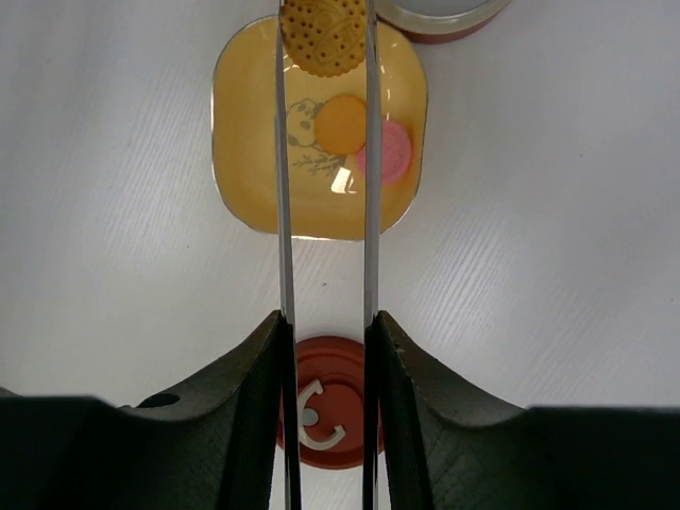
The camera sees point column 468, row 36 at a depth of 28.4 centimeters.
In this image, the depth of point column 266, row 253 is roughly 33.5 centimeters.
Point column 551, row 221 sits 30.6 centimeters from the camera.
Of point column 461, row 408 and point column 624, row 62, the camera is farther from point column 624, row 62.
